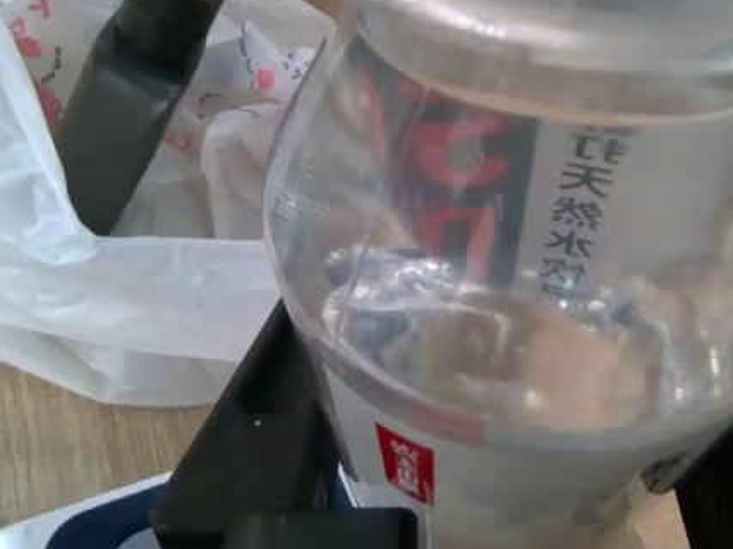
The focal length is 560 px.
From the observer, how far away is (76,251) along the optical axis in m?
0.18

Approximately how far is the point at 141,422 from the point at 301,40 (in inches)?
9.66

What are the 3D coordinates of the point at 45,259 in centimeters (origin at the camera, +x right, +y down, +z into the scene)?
(-9.6, -0.5, 18.2)

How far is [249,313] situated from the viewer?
8.22 inches

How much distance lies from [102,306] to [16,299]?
0.083 feet

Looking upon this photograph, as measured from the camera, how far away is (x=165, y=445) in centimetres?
22.9

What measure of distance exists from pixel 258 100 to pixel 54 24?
11.0cm

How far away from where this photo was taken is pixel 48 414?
21.3 centimetres

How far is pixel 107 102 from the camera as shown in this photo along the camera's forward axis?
234 mm

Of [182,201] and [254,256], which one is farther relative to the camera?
[182,201]

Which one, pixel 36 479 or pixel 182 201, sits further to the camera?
pixel 182 201

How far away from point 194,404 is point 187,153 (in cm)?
16.2

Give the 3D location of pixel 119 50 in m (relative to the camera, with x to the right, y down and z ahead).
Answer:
(-0.095, -0.088, 0.229)

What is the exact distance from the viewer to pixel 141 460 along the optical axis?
0.724 feet

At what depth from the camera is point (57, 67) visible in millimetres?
327

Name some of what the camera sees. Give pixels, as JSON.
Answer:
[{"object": "bottle", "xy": [560, 304]}]

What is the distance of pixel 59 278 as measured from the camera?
0.607 ft
